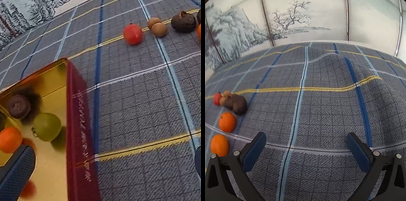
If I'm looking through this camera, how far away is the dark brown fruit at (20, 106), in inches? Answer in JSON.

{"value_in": 11.4}

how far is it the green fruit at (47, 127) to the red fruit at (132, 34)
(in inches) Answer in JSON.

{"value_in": 7.3}

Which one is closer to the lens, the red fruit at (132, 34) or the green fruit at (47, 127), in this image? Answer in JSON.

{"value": "green fruit"}

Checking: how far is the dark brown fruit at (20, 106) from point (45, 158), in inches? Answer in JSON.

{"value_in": 4.2}

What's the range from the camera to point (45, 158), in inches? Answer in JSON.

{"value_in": 9.0}

